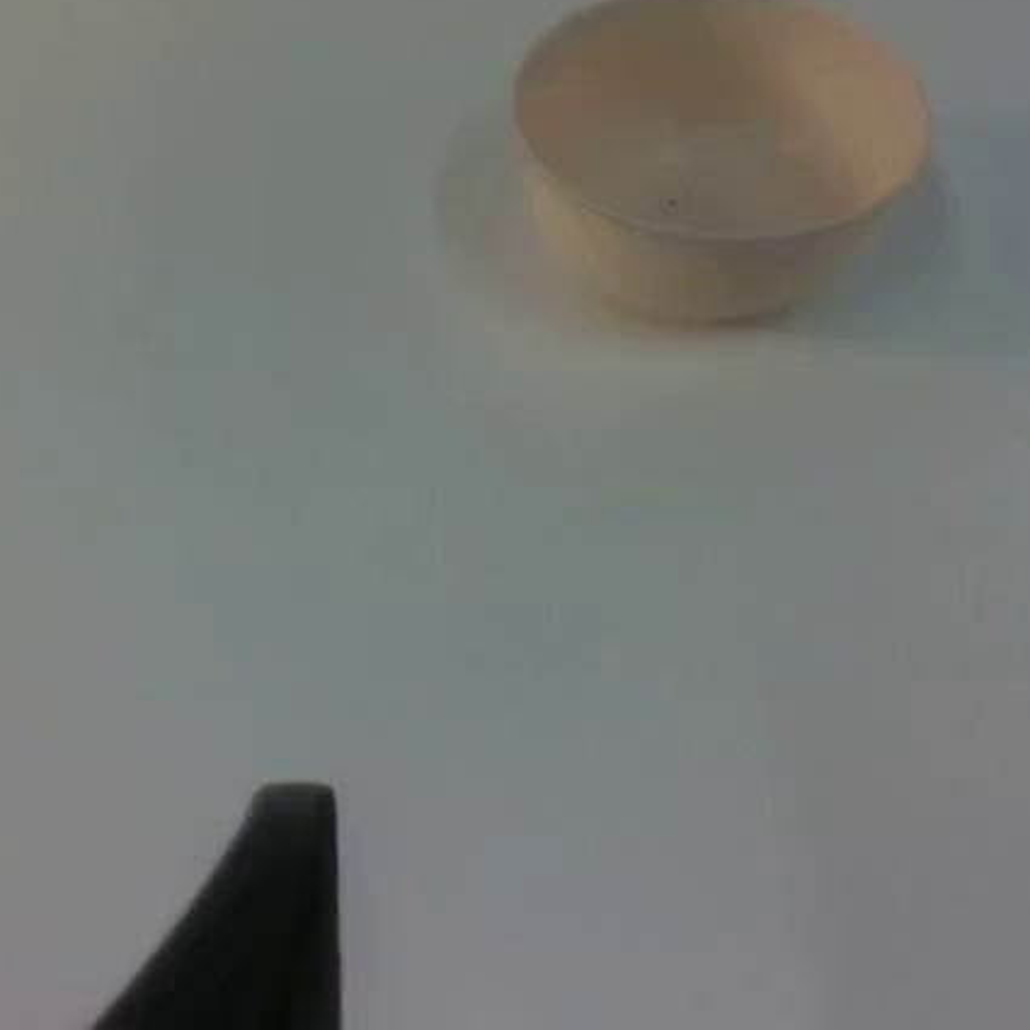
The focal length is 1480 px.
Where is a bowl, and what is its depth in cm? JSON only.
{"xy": [721, 134], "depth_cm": 60.3}
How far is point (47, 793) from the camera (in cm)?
43.0
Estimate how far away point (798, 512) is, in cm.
49.5
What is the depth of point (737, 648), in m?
0.461
